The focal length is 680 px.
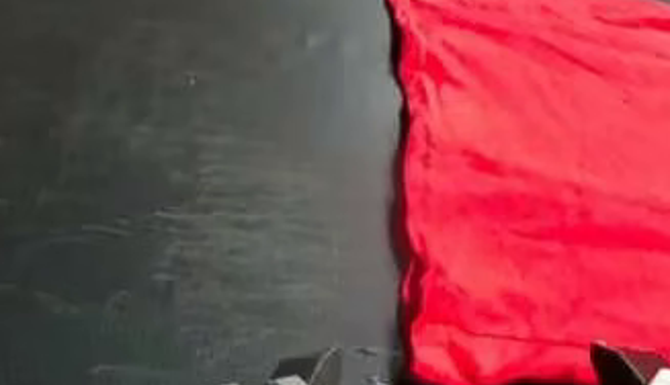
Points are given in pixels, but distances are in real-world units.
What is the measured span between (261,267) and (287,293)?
16mm

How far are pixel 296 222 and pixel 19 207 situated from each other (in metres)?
0.100

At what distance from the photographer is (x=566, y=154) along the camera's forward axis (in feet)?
1.117

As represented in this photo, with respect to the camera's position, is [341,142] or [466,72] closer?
[341,142]

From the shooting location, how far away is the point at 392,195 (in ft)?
0.995

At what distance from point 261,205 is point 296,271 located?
39 millimetres

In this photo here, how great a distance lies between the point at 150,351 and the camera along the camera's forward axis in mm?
223

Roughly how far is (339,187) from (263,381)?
107mm

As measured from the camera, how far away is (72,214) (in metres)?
0.268

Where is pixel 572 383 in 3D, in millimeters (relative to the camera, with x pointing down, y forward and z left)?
(67, 224, -83)

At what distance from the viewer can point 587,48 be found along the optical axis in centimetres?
44.5

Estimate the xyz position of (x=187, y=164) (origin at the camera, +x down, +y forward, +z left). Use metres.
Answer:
(-0.012, 0.301, 0.061)

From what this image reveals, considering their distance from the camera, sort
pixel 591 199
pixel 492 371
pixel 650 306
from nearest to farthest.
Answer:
1. pixel 492 371
2. pixel 650 306
3. pixel 591 199

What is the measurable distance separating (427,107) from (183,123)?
0.401 ft

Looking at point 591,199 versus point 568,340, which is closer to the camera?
point 568,340

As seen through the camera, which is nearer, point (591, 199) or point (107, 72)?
point (591, 199)

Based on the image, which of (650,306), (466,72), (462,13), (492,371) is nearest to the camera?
(492,371)

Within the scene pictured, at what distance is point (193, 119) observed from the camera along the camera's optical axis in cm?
32.9

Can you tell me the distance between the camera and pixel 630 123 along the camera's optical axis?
1.247ft

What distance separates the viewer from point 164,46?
0.379m

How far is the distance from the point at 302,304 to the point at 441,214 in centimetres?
7.8

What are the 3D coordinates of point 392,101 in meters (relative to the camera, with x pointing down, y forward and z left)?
(-0.050, 0.368, -0.032)

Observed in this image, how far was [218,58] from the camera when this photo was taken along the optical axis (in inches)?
14.88
